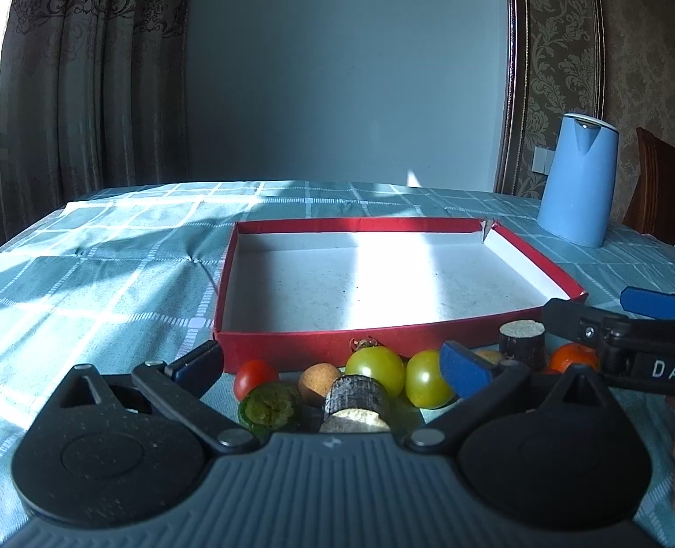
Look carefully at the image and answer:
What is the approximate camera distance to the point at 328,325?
0.243 meters

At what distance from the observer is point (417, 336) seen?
0.670 ft

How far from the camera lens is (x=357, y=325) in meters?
0.246

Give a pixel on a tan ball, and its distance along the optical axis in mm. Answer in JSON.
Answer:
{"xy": [319, 380], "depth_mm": 173}

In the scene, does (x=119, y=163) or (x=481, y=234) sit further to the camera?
(x=119, y=163)

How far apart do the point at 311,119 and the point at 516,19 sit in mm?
828

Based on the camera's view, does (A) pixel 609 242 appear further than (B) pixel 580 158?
Yes

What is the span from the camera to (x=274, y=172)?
1.197 metres

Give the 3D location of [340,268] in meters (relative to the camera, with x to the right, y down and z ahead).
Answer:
(0.003, -0.005, 0.322)

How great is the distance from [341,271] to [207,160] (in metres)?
1.135

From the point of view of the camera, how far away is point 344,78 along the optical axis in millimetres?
1005

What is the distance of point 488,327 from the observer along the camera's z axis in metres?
0.217

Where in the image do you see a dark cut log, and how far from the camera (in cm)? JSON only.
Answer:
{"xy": [356, 400], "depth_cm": 14.6}

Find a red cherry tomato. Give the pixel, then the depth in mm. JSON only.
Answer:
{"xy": [253, 376], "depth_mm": 167}

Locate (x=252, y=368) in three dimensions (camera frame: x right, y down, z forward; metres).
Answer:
(-0.046, 0.052, 0.171)

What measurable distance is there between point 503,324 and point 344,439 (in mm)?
200

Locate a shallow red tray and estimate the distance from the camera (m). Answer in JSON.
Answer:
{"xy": [297, 339], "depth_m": 0.186}

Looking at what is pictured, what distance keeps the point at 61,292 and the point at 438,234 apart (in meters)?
0.429

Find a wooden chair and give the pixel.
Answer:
[662, 187]

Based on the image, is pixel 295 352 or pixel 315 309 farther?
pixel 315 309

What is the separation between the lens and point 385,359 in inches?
6.91

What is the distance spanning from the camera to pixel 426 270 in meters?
0.331
